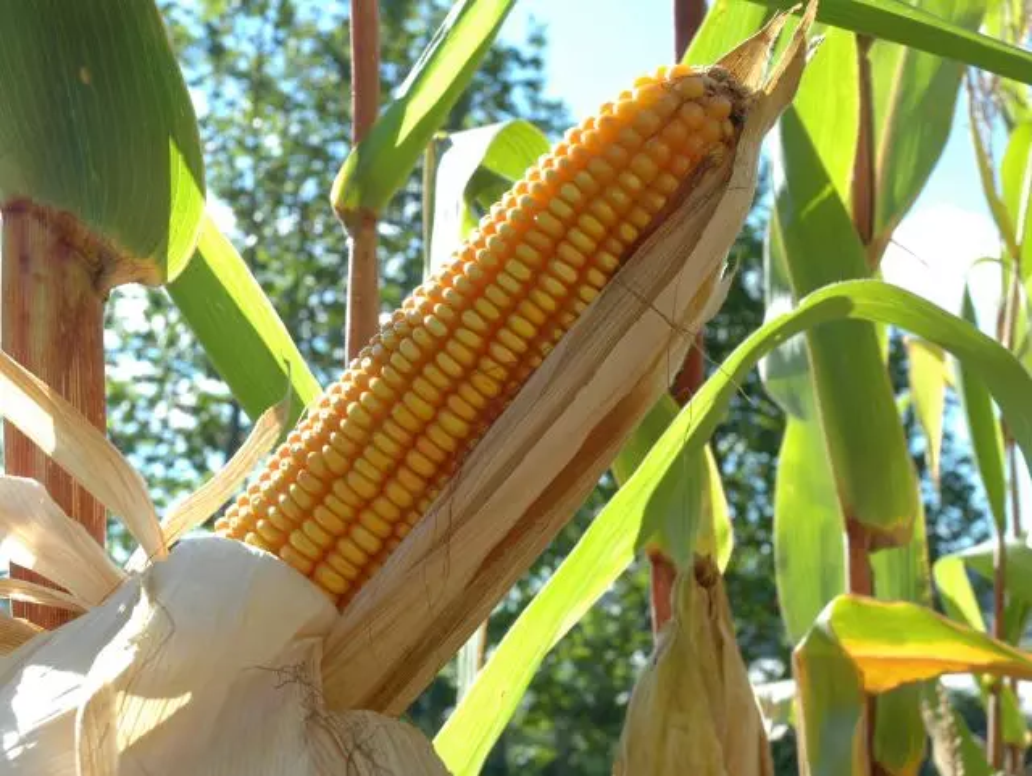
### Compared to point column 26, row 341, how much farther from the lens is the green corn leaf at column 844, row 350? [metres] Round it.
0.3 m

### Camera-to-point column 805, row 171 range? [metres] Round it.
1.3 m

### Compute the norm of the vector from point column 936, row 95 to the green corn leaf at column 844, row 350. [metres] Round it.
0.2 m

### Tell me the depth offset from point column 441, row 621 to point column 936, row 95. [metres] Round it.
0.5 m

